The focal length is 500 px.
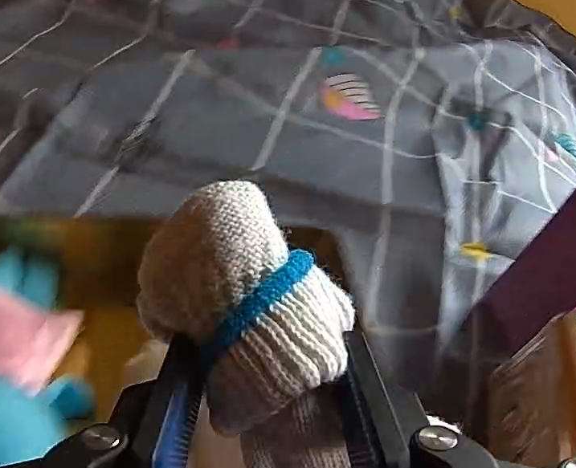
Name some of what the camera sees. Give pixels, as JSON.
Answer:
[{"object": "blue band", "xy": [255, 311]}]

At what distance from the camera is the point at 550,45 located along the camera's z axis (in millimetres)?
788

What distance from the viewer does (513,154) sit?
50.0 cm

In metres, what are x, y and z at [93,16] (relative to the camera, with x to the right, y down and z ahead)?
(-0.228, -0.255, 0.508)

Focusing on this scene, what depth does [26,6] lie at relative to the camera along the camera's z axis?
49.8 centimetres

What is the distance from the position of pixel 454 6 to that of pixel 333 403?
0.87m

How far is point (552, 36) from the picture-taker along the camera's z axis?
0.79 metres

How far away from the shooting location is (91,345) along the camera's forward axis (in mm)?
264

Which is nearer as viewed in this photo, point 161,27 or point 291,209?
point 291,209

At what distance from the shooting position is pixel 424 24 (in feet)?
2.09

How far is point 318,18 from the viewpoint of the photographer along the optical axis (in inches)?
22.70

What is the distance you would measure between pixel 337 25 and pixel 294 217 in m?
0.33

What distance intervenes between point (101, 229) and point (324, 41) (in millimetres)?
378

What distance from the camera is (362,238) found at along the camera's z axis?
0.36 metres

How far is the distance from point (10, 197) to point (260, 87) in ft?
0.81

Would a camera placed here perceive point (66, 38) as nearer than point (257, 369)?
No

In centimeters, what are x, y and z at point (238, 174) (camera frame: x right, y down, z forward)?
(-3.8, -4.6, 38.3)

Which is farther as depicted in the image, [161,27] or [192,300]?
[161,27]
